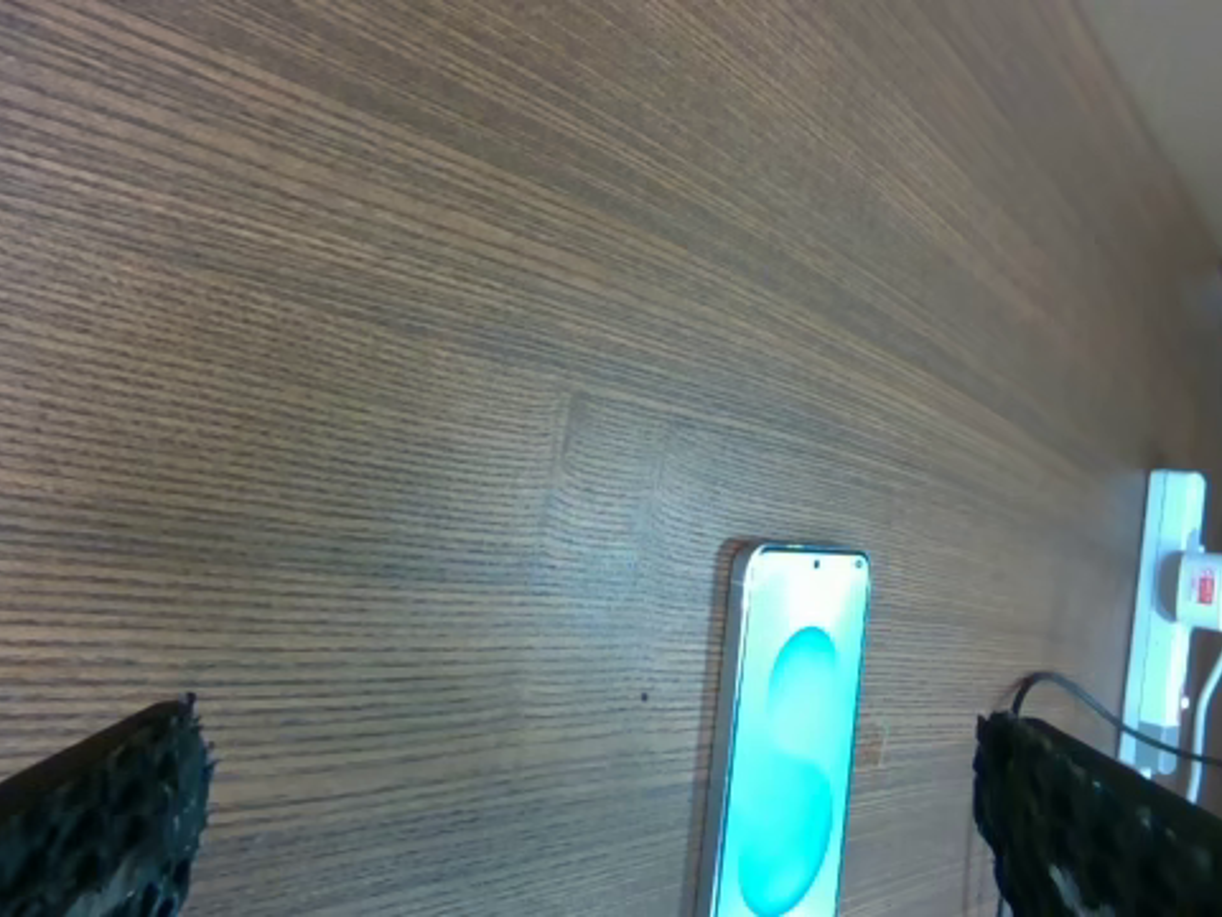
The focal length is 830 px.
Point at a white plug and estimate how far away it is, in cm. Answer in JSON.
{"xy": [1213, 607], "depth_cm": 51.8}
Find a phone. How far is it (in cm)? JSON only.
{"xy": [800, 587], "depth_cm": 26.4}
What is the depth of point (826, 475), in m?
0.287
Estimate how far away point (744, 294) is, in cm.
25.3
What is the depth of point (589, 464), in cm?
21.2
